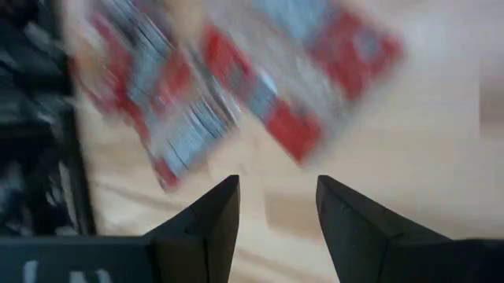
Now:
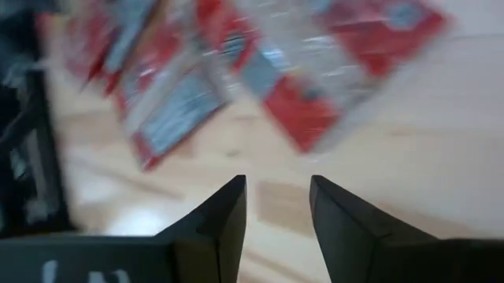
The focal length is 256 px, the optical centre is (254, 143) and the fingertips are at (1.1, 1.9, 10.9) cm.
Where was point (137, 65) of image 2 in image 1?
[156, 96]
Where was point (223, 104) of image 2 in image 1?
[230, 125]
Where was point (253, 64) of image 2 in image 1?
[252, 89]
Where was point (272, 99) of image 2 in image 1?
[270, 118]
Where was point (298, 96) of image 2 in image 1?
[292, 114]
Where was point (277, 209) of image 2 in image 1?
[286, 217]
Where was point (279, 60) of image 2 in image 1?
[273, 85]
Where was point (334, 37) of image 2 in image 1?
[316, 65]
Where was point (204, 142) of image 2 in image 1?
[218, 161]
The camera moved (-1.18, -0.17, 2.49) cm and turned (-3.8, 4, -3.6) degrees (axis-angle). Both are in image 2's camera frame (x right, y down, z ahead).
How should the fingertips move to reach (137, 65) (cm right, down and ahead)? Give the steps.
In image 1: (156, 96)
Lens distortion: small
Without the rotation = (156, 96) rotated by (3.8, -4, 3.6) degrees = (137, 70)
Disparity in y = 70 - 65 = 5 px, too small to triangulate
Depth by eye ≈ 26.7 cm
Right of the camera = (x - centre x) × depth / focal length = (137 - 254) × 26.7 / 256 = -12.2 cm
Down from the camera = (y - centre y) × depth / focal length = (65 - 143) × 26.7 / 256 = -8.1 cm
From the fingertips = (right, down, depth) - fingertips = (-12.2, -8.1, 26.7) - (1.1, 1.9, 10.9) = (-13.3, -10.0, 15.8) cm
Between the fingers? no
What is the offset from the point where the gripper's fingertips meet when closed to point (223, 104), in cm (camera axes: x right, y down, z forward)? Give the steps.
In image 1: (230, 125)
Lens distortion: small
Without the rotation = (230, 125) rotated by (3.8, -4, 3.6) degrees = (213, 106)
Disparity in x = 213 - 223 = -10 px
Pixels from centre = 213 - 254 = -41 px
Depth = (focal length × move right - pixels from centre × move ahead) / disparity = (256 × (-1.18) - (-41) × 2.49) / (-10) = (-302.08 - (-102.09)) / (-10) = -199.99 / (-10) = 20.0 cm
Right of the camera = (x - centre x) × depth / focal length = (223 - 254) × 20.0 / 256 = -2.4 cm
Down from the camera = (y - centre y) × depth / focal length = (104 - 143) × 20.0 / 256 = -3.0 cm
From the fingertips = (right, down, depth) - fingertips = (-2.4, -3.0, 20.0) - (1.1, 1.9, 10.9) = (-3.5, -4.9, 9.1) cm
Between the fingers? no
